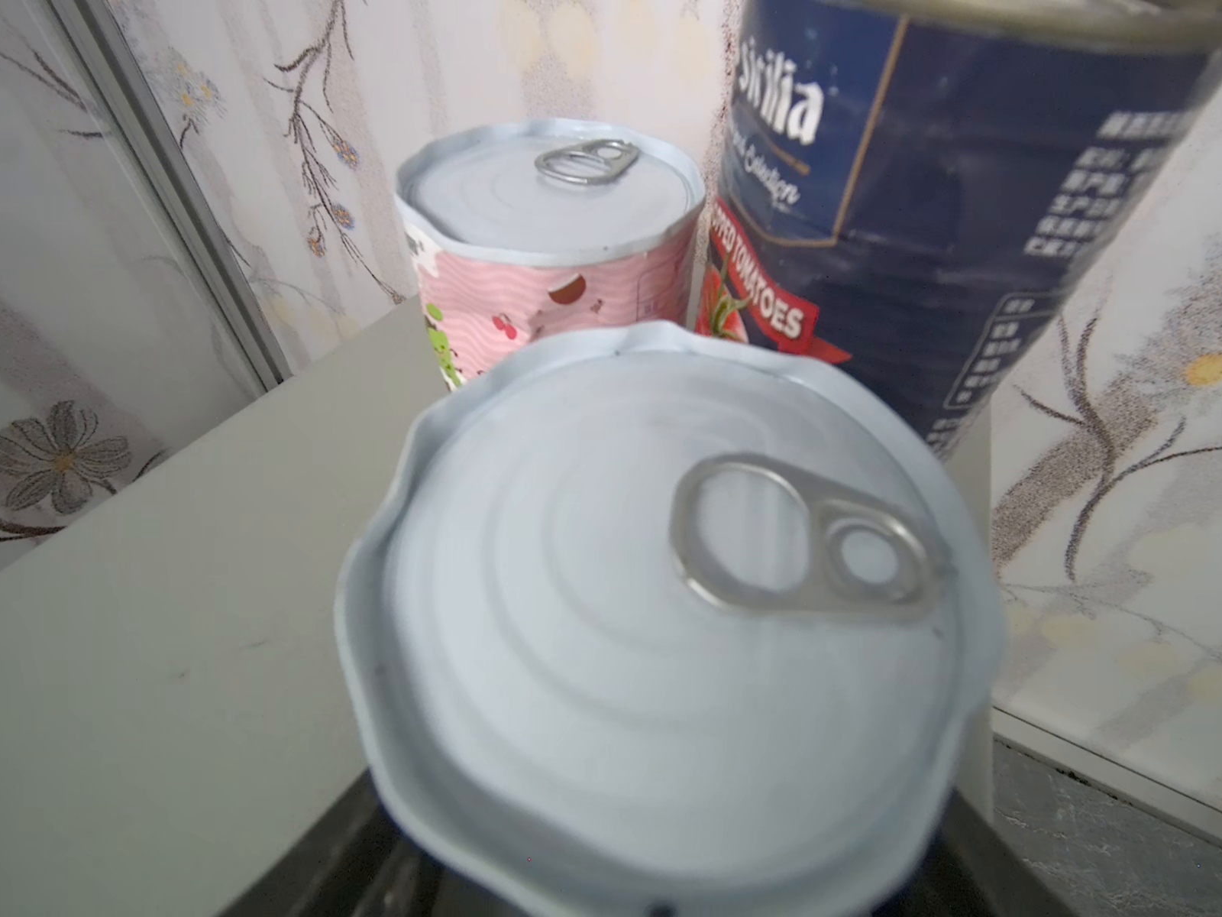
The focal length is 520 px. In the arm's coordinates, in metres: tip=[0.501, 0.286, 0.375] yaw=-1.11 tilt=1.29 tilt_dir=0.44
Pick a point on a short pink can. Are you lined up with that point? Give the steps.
Short pink can: pixel (551, 212)
Where the gripper would land if it went straight down: (644, 736)
Gap right in the picture ~ -0.024 m
Gap up in the picture ~ 0.086 m
Picture right, in the arm's axes = (cos(yaw), sin(yaw)) = (cos(-1.11), sin(-1.11)) = (0.445, -0.896)
Picture up, in the arm's axes = (-sin(yaw), cos(yaw)) = (0.896, 0.445)
Move = gap right * picture right + gap up * picture up = -0.024 * (0.445, -0.896) + 0.086 * (0.896, 0.445) = (0.066, 0.060) m
Target = tip + move = (0.501, 0.286) + (0.066, 0.060) = (0.567, 0.346) m
Distance to move = sqrt(0.066**2 + 0.060**2) = 0.089 m
Lined up (within 0.02 m)? 0.089 >= 0.02, so no
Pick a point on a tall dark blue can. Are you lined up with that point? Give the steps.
Tall dark blue can: pixel (953, 138)
Where the gripper would land if it went straight down: (644, 736)
Gap right in the picture ~ 0.036 m
Gap up in the picture ~ 0.041 m
Picture right, in the arm's axes = (cos(yaw), sin(yaw)) = (cos(-1.11), sin(-1.11)) = (0.445, -0.896)
Picture up, in the arm's axes = (-sin(yaw), cos(yaw)) = (0.896, 0.445)
Move = gap right * picture right + gap up * picture up = 0.036 * (0.445, -0.896) + 0.041 * (0.896, 0.445) = (0.053, -0.014) m
Target = tip + move = (0.501, 0.286) + (0.053, -0.014) = (0.554, 0.272) m
Distance to move = sqrt(0.053**2 + (-0.014)**2) = 0.055 m
Lined up (within 0.02 m)? 0.055 >= 0.02, so no
